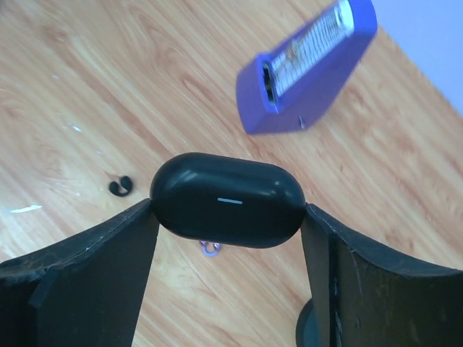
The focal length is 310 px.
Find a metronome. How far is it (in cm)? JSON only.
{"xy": [291, 81], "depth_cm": 34.5}
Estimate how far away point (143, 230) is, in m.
0.127
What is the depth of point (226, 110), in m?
0.429
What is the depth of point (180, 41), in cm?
43.0
